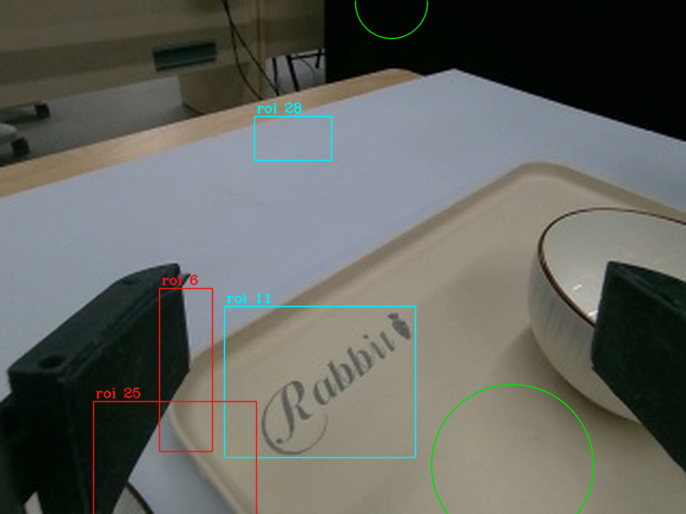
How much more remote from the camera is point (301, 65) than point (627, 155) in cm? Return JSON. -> {"value_cm": 153.1}
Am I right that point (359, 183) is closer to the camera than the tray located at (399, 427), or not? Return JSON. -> {"value": false}
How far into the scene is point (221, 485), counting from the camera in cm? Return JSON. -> {"value_cm": 17.2}
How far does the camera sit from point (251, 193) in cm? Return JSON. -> {"value_cm": 36.1}
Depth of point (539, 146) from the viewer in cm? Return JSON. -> {"value_cm": 47.1}
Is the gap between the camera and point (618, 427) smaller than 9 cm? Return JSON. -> {"value": false}
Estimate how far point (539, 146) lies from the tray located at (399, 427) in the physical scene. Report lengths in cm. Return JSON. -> {"value_cm": 36.6}
